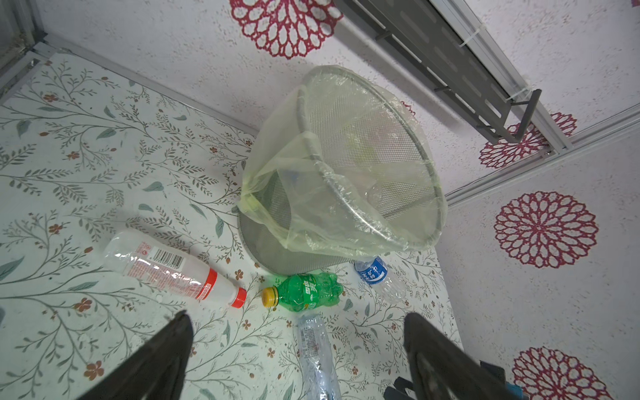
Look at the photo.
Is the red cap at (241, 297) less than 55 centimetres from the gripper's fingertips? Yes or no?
Yes.
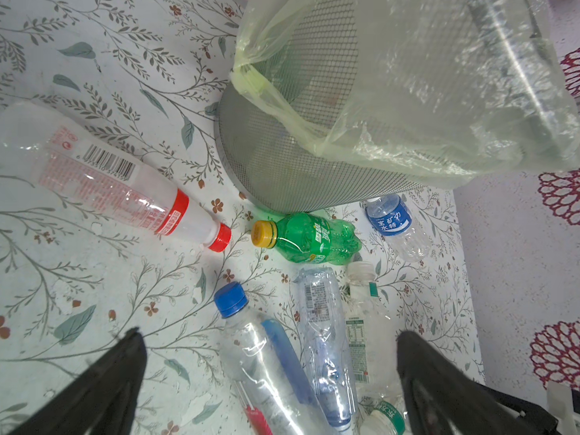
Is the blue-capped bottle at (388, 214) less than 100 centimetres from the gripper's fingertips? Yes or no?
Yes.
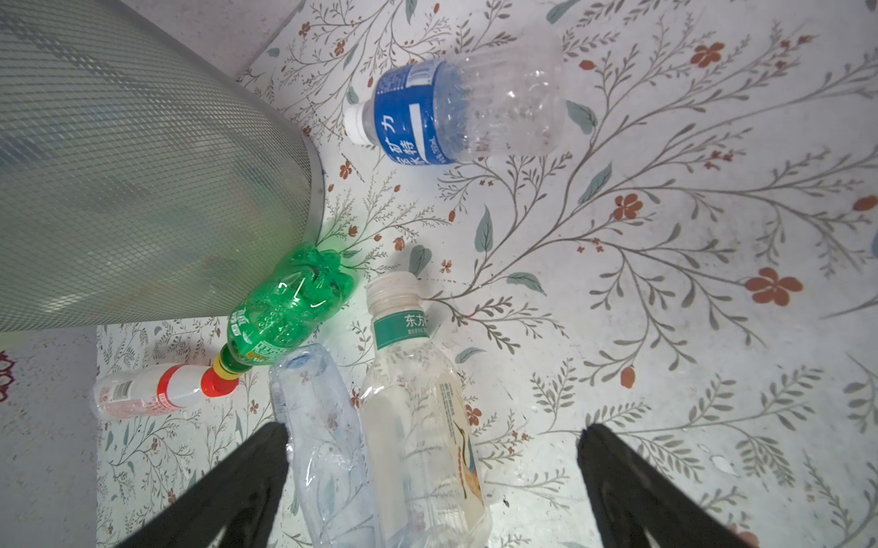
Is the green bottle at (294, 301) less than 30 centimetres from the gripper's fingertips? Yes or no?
Yes.
